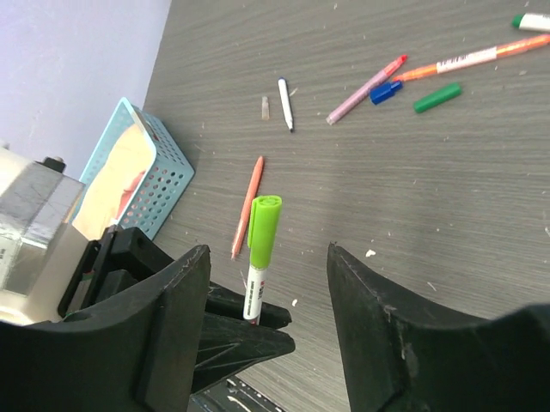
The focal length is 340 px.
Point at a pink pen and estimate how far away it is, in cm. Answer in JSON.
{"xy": [365, 88], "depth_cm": 36.9}
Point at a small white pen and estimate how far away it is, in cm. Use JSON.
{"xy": [285, 103], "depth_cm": 44.5}
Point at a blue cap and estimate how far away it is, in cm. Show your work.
Location: (387, 92)
Edges: (370, 99), (400, 82)
Apparent span = sqrt((400 - 370)^2 + (99 - 82)^2) = 34 px
True span: about 3.4 cm
Distance = focal length * true span / apparent span = 340 * 3.4 / 34 = 34.0 cm
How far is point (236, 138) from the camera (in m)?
0.508
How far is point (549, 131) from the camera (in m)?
0.262
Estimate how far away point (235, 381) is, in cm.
42.0
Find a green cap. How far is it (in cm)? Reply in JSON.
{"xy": [436, 97], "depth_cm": 31.5}
